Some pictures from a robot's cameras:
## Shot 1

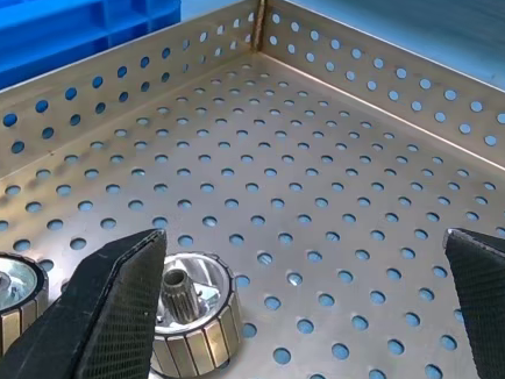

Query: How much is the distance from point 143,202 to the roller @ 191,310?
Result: The actual distance between point 143,202 and the roller @ 191,310 is close to 0.077 meters.
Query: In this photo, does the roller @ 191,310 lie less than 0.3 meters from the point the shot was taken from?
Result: Yes.
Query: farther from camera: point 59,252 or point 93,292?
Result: Of the two, point 59,252 and point 93,292, the farther is point 59,252.
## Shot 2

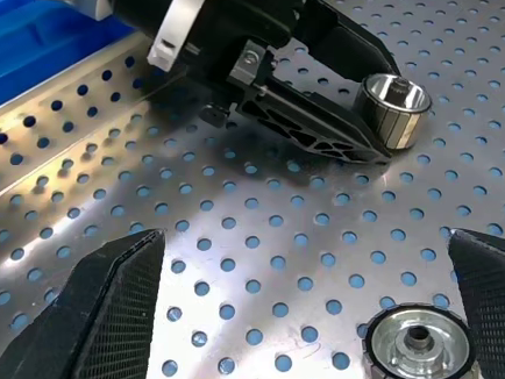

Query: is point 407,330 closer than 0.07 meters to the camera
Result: No.
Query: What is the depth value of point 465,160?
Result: The camera depth at point 465,160 is 0.222 meters.
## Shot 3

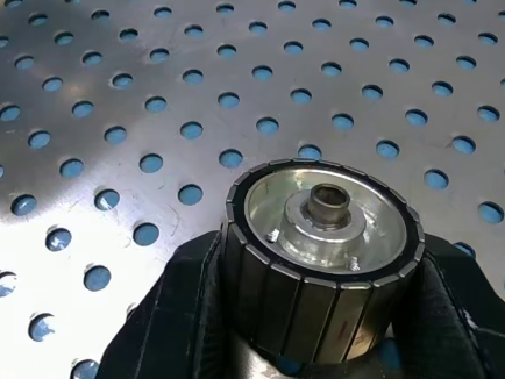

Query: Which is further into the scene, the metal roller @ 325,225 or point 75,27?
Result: Between the metal roller @ 325,225 and point 75,27, the one lying at greater depth is point 75,27.
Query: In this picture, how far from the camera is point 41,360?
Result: Point 41,360 sits 0.094 meters from the camera.
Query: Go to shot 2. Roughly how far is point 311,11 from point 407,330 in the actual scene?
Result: Measured point to point, point 311,11 and point 407,330 are 0.150 meters apart.
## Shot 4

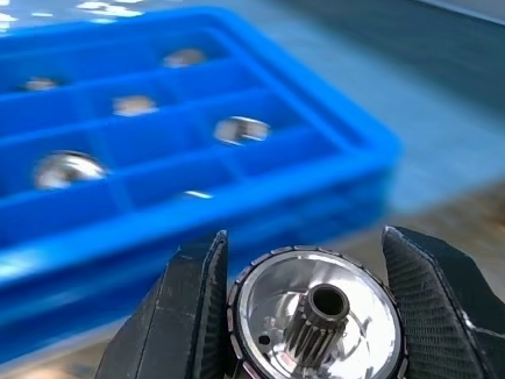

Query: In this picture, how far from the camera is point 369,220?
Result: The distance between the lens and point 369,220 is 0.213 meters.
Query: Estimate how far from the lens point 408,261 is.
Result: The z-distance from the camera to point 408,261 is 0.086 meters.
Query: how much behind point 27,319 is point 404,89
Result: The depth of point 404,89 exceeds that of point 27,319 by 0.226 meters.
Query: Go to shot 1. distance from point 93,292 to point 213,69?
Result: From point 93,292 to point 213,69 it is 0.238 meters.
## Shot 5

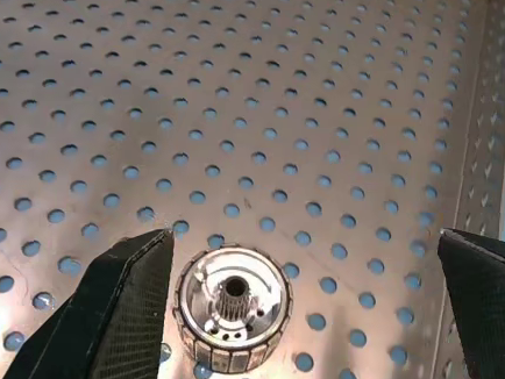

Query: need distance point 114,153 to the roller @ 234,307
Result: As the crow flies, point 114,153 to the roller @ 234,307 is 0.089 meters.
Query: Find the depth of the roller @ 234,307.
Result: The roller @ 234,307 sits 0.141 meters from the camera.
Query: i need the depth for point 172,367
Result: The z-distance from the camera to point 172,367 is 0.151 meters.
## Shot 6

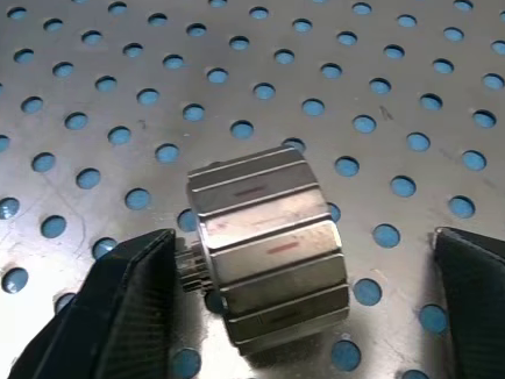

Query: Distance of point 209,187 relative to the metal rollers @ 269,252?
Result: The vector from the metal rollers @ 269,252 to point 209,187 has a length of 0.019 meters.
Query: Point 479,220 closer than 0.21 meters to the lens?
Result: Yes.
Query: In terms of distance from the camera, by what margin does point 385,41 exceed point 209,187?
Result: The distance from the camera to point 385,41 minus the distance to point 209,187 comes out to 0.051 meters.
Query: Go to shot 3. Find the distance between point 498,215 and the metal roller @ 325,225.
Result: The distance of point 498,215 from the metal roller @ 325,225 is about 0.061 meters.
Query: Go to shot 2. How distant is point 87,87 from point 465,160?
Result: Straight-line distance, point 465,160 to point 87,87: 0.190 meters.
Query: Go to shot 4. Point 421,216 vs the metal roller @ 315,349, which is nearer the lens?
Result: Depth-wise, of point 421,216 and the metal roller @ 315,349, the nearer is the metal roller @ 315,349.
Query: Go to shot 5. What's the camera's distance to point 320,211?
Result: Point 320,211 is at a depth of 0.188 meters.
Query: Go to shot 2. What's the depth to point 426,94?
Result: Point 426,94 has a depth from the camera of 0.222 meters.
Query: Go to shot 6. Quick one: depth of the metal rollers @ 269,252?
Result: The metal rollers @ 269,252 are at a depth of 0.086 meters.
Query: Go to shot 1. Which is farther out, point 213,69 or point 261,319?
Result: Between point 261,319 and point 213,69, the one that lies farther from the camera is point 213,69.
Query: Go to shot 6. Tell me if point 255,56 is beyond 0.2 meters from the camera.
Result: No.
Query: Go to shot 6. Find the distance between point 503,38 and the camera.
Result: From the lens, point 503,38 is about 0.146 meters away.
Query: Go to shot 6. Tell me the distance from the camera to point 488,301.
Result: Point 488,301 is at a depth of 0.079 meters.
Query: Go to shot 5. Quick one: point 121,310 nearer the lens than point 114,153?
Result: Yes.
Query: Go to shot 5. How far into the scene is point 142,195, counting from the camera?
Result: Point 142,195 is at a depth of 0.182 meters.
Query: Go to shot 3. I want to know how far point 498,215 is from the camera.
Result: The camera's distance to point 498,215 comes out to 0.117 meters.
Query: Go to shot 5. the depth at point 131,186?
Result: Along the camera's viewing axis, point 131,186 is 0.184 meters out.
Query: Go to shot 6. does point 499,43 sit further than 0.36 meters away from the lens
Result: No.
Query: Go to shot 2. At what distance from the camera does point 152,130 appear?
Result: The distance between the lens and point 152,130 is 0.243 meters.
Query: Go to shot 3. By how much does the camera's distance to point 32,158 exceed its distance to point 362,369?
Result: Point 32,158 is farther from the camera than point 362,369 by 0.029 meters.
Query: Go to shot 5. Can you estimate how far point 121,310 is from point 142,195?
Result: The real-world distance between point 142,195 and point 121,310 is approximately 0.114 meters.
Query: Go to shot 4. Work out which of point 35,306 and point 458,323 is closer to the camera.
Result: Of point 35,306 and point 458,323, the shallower in depth is point 458,323.
